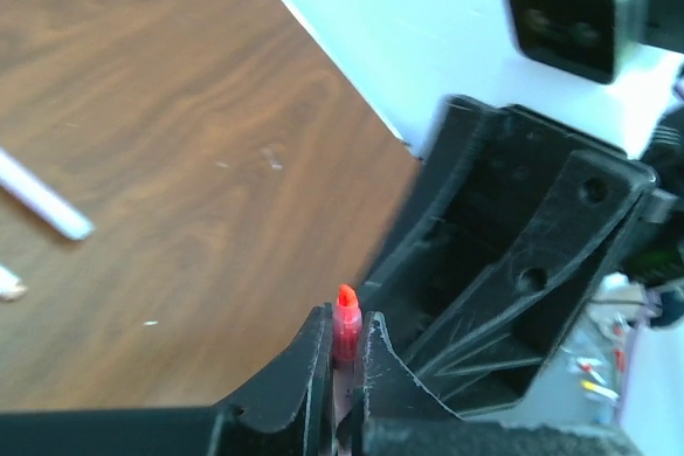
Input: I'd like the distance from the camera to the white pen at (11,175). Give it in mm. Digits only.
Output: 283
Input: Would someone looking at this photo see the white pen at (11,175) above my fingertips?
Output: yes
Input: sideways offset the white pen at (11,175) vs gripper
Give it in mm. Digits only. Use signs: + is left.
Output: 219
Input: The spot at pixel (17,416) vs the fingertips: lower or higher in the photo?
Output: lower
